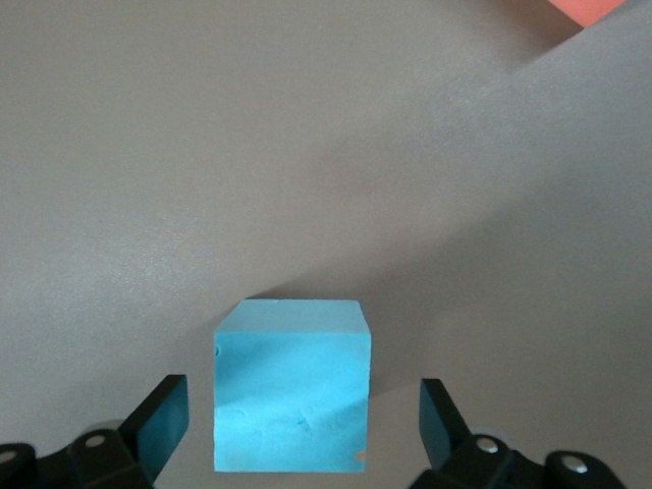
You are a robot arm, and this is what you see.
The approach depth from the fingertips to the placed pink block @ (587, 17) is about 42 mm.
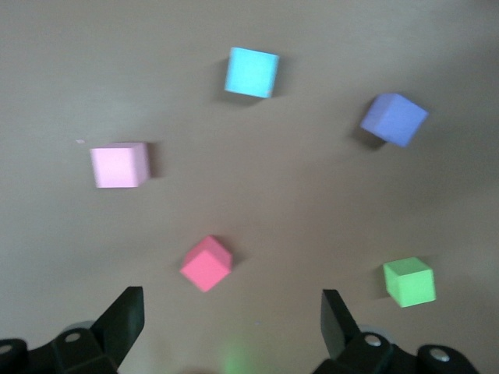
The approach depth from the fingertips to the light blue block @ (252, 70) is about 278 mm.
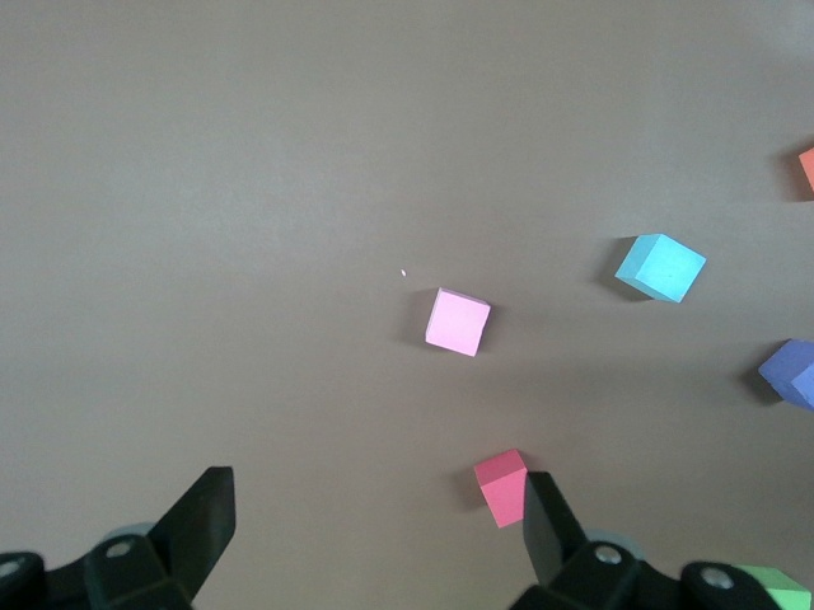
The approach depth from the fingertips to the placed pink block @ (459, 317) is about 408 mm.
